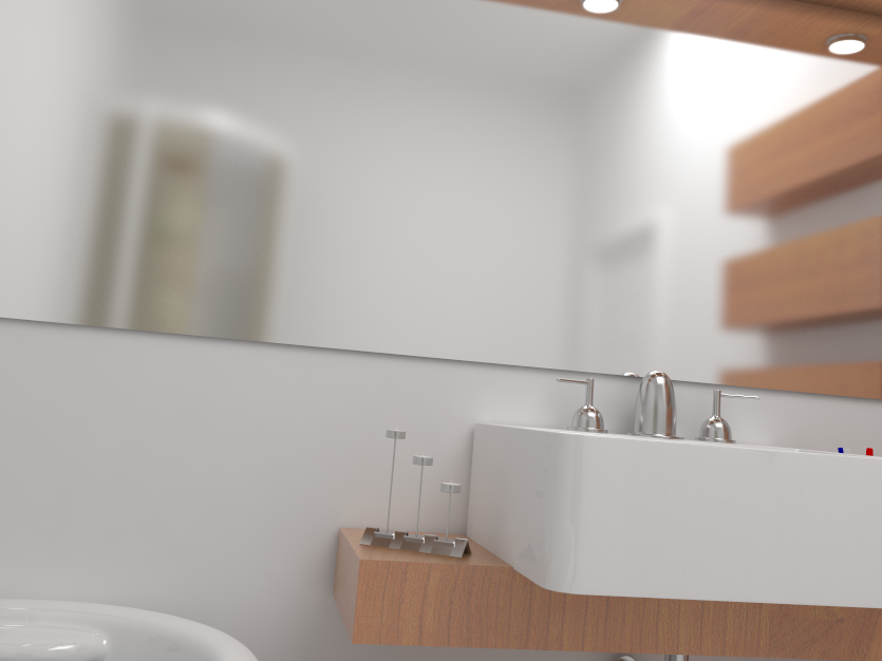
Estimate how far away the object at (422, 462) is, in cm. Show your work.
Opposite edges: (402, 431), (402, 549)
Actual size ≈ 20.2 cm
Size in pixels = 549 - 431 = 118 px
Focal length ≈ 940 px
Depth = focal length * actual size / size in pixels = 940 * 20.2 / 118 = 160.9 cm
